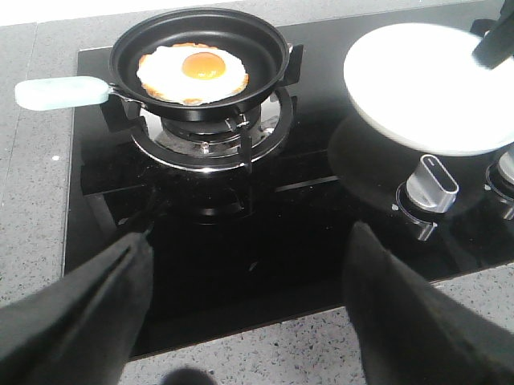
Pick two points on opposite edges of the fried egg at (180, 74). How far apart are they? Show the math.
Physical span ≈ 10.2 cm
Endpoints: (137, 74), (246, 74)
Span in the image = 246 - 137 = 109 px
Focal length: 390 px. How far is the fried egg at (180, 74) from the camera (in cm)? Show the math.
Distance from the camera = focal length * physical span / span in the image = 390 * 10.2 / 109 = 36.5 cm
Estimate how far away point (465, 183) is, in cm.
37.5
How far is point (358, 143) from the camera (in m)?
0.41
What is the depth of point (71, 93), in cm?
29.1
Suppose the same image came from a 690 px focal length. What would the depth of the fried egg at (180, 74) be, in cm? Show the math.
Distance from the camera = focal length * physical span / span in the image = 690 * 10.2 / 109 = 64.6 cm
